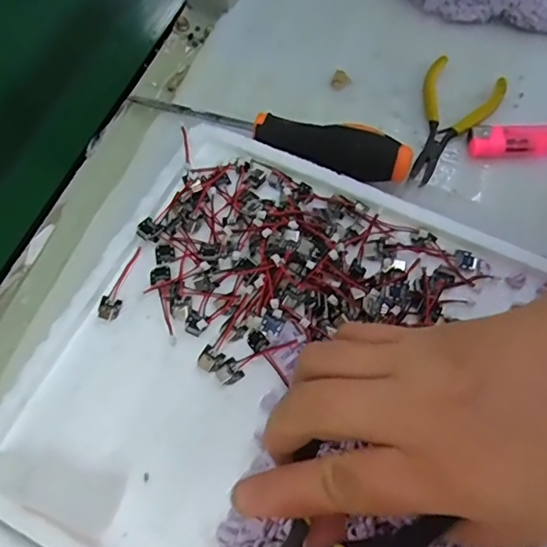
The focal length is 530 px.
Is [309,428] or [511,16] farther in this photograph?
[511,16]

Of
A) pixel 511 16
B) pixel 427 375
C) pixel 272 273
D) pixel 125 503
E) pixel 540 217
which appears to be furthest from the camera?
pixel 511 16

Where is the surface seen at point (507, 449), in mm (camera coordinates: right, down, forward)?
(75, 57, 171)

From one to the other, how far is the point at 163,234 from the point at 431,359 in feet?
0.614

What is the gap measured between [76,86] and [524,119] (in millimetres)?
335

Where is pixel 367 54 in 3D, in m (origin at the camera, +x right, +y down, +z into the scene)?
(0.069, -0.162, 0.394)

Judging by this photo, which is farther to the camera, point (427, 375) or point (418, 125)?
point (418, 125)

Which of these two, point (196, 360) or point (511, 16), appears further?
point (511, 16)

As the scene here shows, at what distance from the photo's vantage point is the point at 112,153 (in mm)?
373

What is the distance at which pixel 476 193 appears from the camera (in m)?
0.352

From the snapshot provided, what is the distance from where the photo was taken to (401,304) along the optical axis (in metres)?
0.298

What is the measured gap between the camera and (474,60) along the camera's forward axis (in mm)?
388

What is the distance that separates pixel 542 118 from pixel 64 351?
358mm

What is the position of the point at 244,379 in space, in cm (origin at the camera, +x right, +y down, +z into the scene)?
(-1.6, 5.8, 28.9)

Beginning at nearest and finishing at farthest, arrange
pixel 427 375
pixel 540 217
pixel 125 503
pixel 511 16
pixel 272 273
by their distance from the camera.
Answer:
1. pixel 427 375
2. pixel 125 503
3. pixel 272 273
4. pixel 540 217
5. pixel 511 16

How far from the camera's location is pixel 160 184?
334mm

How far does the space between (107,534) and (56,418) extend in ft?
0.210

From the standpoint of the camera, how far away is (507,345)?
0.192 metres

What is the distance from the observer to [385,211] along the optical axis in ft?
1.067

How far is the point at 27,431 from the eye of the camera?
0.900ft

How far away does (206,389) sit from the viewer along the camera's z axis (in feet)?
0.941

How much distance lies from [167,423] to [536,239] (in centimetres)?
25.6
